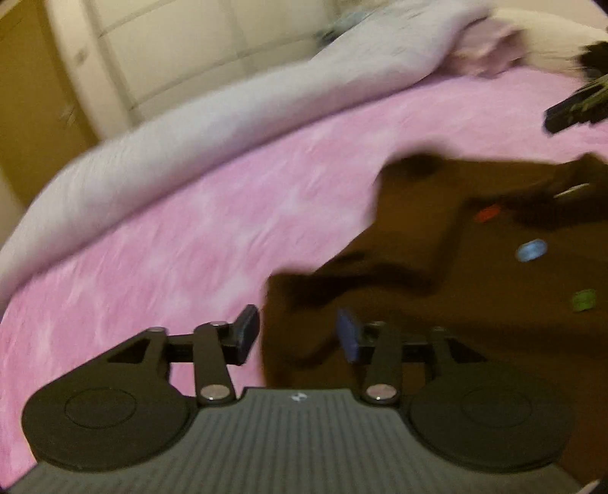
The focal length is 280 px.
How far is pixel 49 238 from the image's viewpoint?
43.5 cm

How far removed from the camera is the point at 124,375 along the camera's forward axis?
6.3 cm

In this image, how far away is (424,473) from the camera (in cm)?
3.7

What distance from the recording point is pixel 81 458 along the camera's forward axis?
1.37 inches

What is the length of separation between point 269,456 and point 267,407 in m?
0.015

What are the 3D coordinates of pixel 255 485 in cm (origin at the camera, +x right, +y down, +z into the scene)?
(-0.6, 3.8, 3.8)

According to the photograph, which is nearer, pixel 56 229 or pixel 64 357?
pixel 64 357

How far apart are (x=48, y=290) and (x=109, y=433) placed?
0.556 m

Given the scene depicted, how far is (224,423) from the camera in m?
0.053

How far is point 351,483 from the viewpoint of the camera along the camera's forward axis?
0.124 ft

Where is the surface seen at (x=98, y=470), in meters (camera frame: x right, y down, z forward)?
(-0.036, 0.039, 0.034)

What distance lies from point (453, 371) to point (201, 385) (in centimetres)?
6.6

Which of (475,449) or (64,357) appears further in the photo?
(64,357)

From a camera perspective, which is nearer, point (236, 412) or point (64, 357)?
point (236, 412)

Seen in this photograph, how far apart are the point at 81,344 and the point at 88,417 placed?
33.5 cm

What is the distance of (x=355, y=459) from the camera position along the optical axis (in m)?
0.043

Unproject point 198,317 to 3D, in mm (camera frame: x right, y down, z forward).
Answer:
(-94, 58, 276)

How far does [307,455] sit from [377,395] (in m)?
0.025

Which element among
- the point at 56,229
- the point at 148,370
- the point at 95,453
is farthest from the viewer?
the point at 56,229

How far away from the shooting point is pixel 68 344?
29.3 centimetres

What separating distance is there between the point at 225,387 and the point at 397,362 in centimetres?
4.8

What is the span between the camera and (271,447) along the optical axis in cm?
4.7

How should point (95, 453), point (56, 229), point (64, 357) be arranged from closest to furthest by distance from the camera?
point (95, 453), point (64, 357), point (56, 229)
